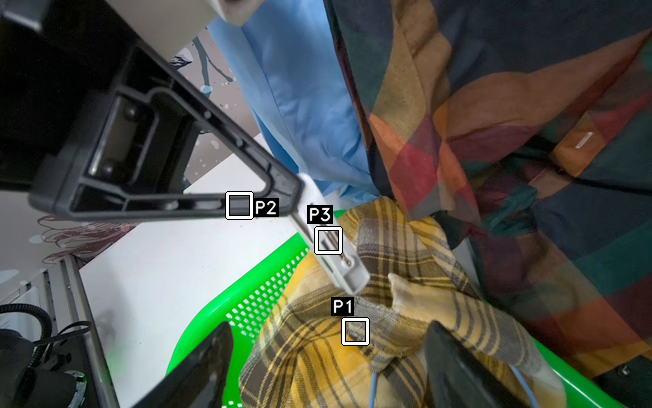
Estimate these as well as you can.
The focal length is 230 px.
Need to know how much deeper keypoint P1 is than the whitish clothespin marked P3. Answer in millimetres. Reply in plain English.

It's 64 mm farther away.

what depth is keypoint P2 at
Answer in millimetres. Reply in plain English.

Close to 96 mm.

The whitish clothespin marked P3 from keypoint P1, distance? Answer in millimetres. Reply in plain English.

Just about 99 mm.

